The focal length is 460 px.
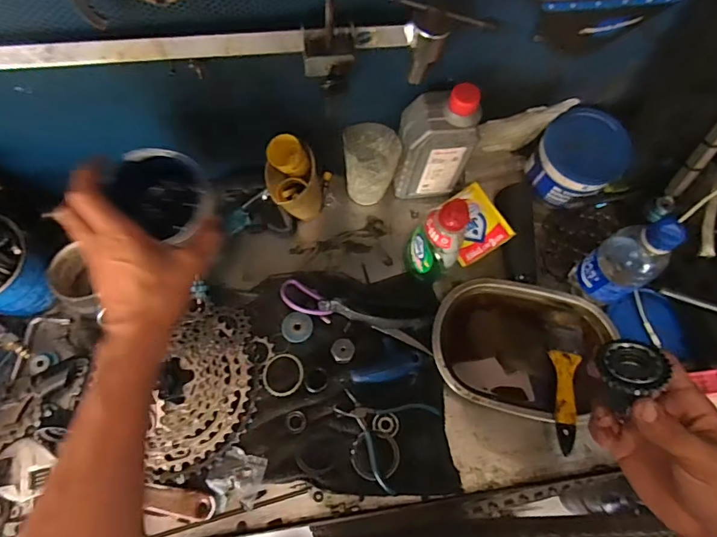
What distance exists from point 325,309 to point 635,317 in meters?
0.39

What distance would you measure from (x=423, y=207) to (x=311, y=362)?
254 mm

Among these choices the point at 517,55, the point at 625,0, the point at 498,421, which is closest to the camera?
the point at 625,0

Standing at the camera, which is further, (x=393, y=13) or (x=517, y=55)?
(x=517, y=55)

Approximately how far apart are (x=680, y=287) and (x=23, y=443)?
780mm

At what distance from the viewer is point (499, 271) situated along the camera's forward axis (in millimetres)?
591

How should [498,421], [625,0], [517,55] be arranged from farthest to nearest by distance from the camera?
[498,421]
[517,55]
[625,0]

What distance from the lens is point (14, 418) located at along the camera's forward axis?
51.1 cm

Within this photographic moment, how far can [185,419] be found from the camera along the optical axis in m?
0.50

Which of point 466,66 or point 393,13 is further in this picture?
point 466,66

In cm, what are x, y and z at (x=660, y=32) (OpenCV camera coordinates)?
(30.8, -24.1, 46.6)

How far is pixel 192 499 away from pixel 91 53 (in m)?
0.44

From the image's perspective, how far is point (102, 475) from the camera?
0.32 meters

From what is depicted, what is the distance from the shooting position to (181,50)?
1.254ft

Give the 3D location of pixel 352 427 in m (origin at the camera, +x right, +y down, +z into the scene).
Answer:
(-0.007, 0.178, 0.514)

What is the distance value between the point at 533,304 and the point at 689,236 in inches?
8.42

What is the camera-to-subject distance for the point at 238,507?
1.592 ft

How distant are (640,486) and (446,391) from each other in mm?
210

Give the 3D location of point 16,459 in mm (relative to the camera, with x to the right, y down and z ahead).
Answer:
(-376, 211, 504)

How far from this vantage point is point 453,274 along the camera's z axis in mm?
600

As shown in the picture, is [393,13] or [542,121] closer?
[393,13]

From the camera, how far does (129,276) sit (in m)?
0.38

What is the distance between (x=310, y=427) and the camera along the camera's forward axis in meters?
0.52
